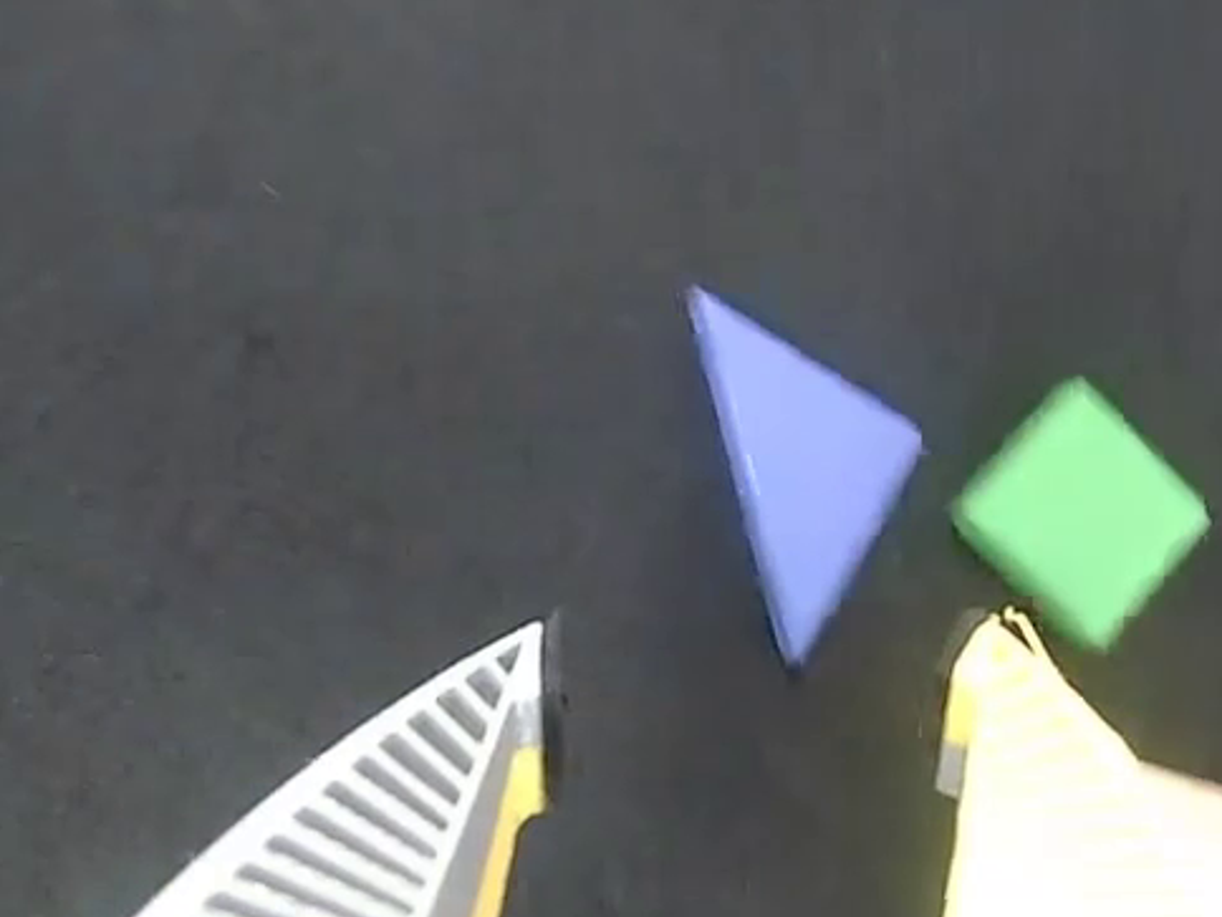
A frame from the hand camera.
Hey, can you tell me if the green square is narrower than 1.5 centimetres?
no
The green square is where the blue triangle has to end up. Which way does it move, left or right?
right
